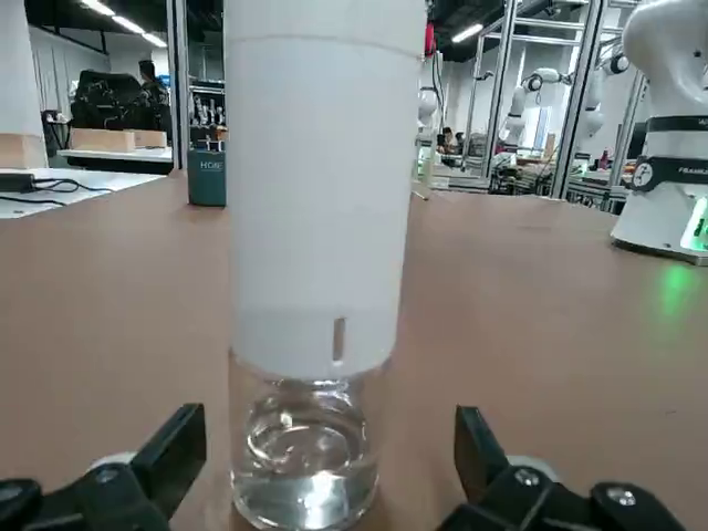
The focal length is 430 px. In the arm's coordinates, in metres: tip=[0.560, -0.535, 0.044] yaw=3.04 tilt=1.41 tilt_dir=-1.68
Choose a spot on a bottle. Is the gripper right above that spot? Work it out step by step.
Bottle: pixel (305, 454)
Going straight down, the gripper lands at: (327, 518)
Offset right in the image ≈ -0.009 m
Offset up in the image ≈ -0.010 m (measured in the arm's xy plane; from this camera angle, the point appears above the landing spot)
Image right, in the arm's axes = (cos(yaw), sin(yaw)) = (cos(3.04), sin(3.04)) = (-0.995, 0.101)
Image up, in the arm's axes = (-sin(yaw), cos(yaw)) = (-0.101, -0.995)
Move = offset right × image right + offset up × image up = -0.009 × (-0.995, 0.101) + (-0.010) × (-0.101, -0.995) = (0.010, 0.009) m
Target = tip + move = (0.560, -0.535) + (0.010, 0.009) = (0.570, -0.526) m
Length of the move = √(0.010² + 0.009²) = 0.013 m
Lined up (within 0.02 m)? 0.013 < 0.02, so yes
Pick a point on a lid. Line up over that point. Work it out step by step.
Lid: pixel (322, 187)
Going straight down, the gripper lands at: (327, 518)
Offset right in the image ≈ -0.006 m
Offset up in the image ≈ -0.013 m (measured in the arm's xy plane; from this camera angle, the point appears above the landing spot)
Image right, in the arm's axes = (cos(yaw), sin(yaw)) = (cos(3.04), sin(3.04)) = (-0.995, 0.101)
Image up, in the arm's axes = (-sin(yaw), cos(yaw)) = (-0.101, -0.995)
Move = offset right × image right + offset up × image up = -0.006 × (-0.995, 0.101) + (-0.013) × (-0.101, -0.995) = (0.007, 0.012) m
Target = tip + move = (0.560, -0.535) + (0.007, 0.012) = (0.567, -0.523) m
Length of the move = √(0.007² + 0.012²) = 0.014 m
Lined up to begin with (within 0.02 m)? 0.014 < 0.02, so yes
